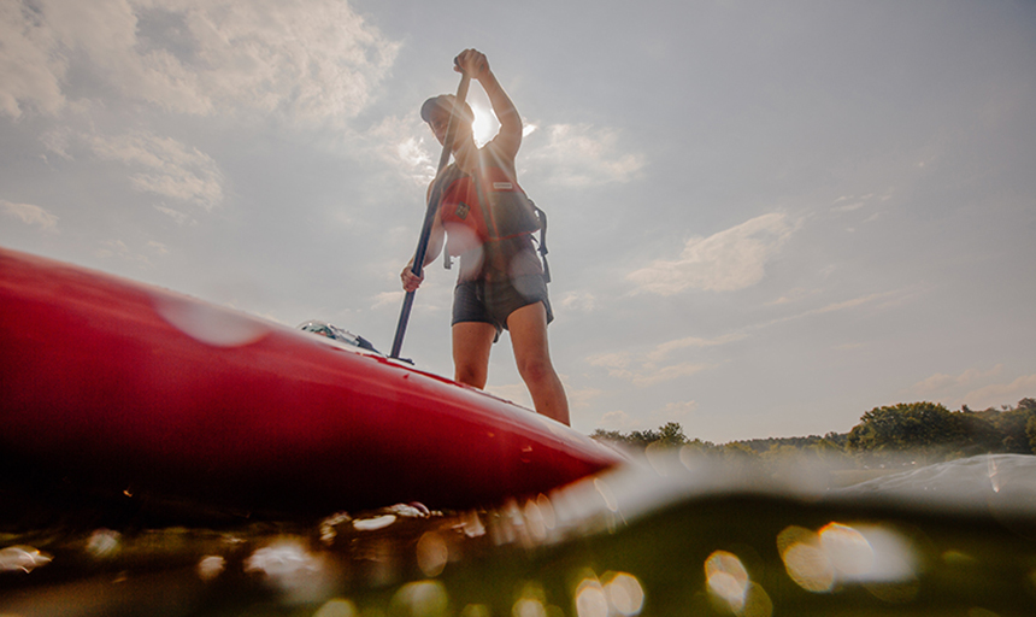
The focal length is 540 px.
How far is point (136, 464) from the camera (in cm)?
95.7
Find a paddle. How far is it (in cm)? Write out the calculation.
Pixel: (428, 218)
Edges: (394, 356), (464, 74)
Size in the image = sqrt((464 - 394)^2 + (356 - 74)^2) = 291 px
True size: about 144.1 cm
Depth = focal length * true size / size in the image = 540 * 144.1 / 291 = 267.4 cm
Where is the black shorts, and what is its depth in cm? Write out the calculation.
Pixel: (498, 299)
Edges: (453, 306), (546, 292)
Size in the image = sqrt((546 - 453)^2 + (306 - 292)^2) = 94 px
True size: about 41.0 cm
Depth = focal length * true size / size in the image = 540 * 41.0 / 94 = 235.5 cm
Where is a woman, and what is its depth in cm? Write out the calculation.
Pixel: (492, 245)
Edges: (459, 57), (539, 411)
Size in the image = sqrt((539 - 459)^2 + (411 - 57)^2) = 363 px
True size: about 162.6 cm
Depth = focal length * true size / size in the image = 540 * 162.6 / 363 = 241.9 cm
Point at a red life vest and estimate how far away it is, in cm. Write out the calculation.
Pixel: (483, 209)
Edges: (439, 210), (534, 207)
Size in the image = sqrt((534 - 439)^2 + (210 - 207)^2) = 95 px
True size: about 43.9 cm
Depth = focal length * true size / size in the image = 540 * 43.9 / 95 = 249.5 cm
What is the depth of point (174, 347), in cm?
100.3
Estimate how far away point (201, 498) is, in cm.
97.6
